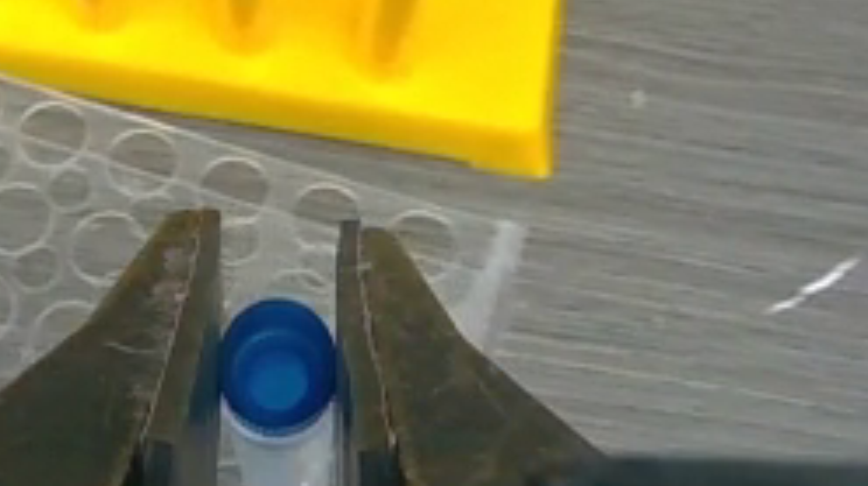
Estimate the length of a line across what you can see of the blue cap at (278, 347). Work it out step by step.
Actual span ≈ 1.4 cm
Edge pixels: (278, 298), (278, 435)
Span in pixels = 435 − 298 = 137 px
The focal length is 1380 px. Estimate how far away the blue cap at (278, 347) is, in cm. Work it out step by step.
Distance = focal length × actual span / span in pixels = 1380 × 1.4 / 137 = 14.1 cm
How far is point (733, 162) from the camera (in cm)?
30.7
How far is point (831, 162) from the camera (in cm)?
30.7
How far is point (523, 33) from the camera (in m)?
0.305
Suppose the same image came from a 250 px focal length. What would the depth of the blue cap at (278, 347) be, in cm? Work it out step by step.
Distance = focal length × actual span / span in pixels = 250 × 1.4 / 137 = 2.6 cm
